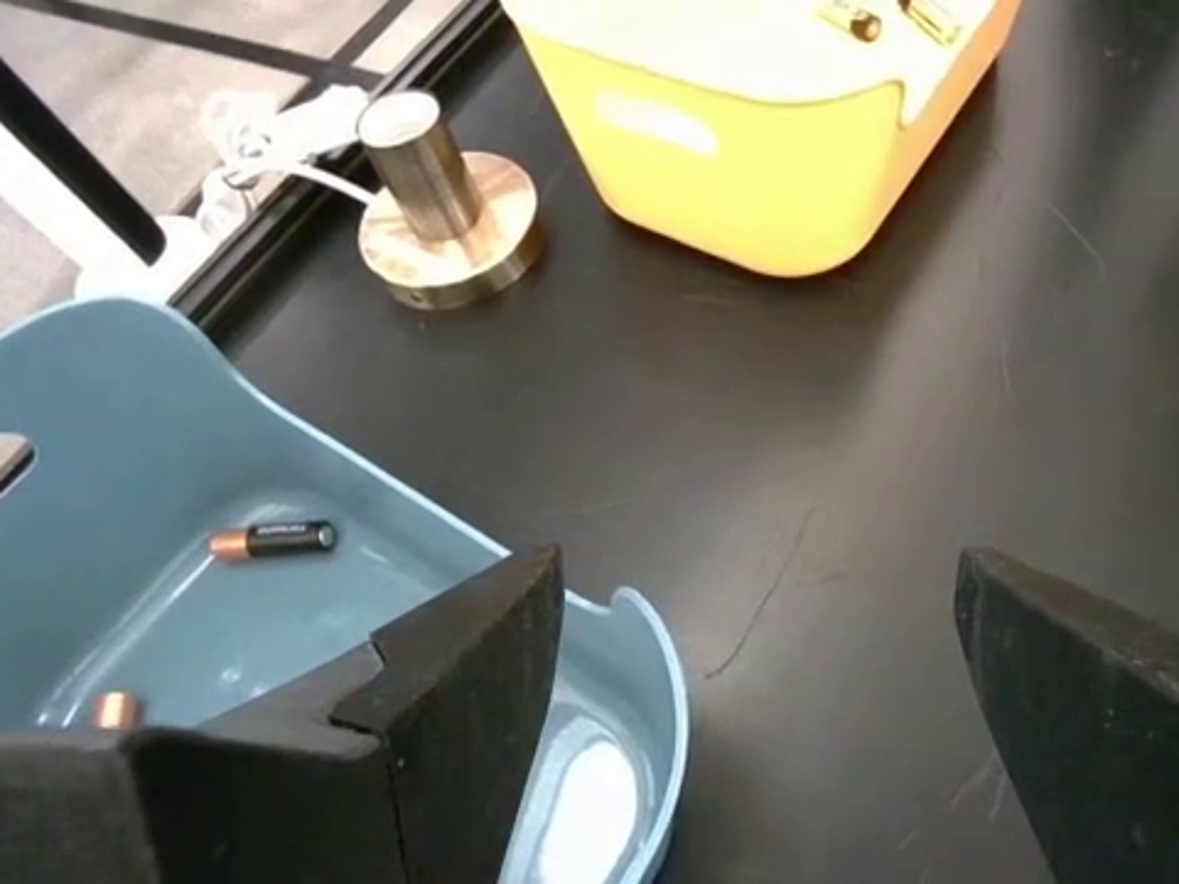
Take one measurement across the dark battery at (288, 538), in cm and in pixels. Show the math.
Physical size ≈ 5.8 cm
Edges: (209, 545), (334, 535)
Size in the image = √((334 − 209)² + (545 − 535)²) = 125 px
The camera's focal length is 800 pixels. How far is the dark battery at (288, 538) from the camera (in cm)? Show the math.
Depth = focal length × physical size / size in the image = 800 × 5.8 / 125 = 37.1 cm
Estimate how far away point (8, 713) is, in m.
0.32
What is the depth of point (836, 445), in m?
0.37
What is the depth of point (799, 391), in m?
0.38
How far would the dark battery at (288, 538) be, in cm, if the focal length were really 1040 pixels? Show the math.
Depth = focal length × physical size / size in the image = 1040 × 5.8 / 125 = 48.3 cm
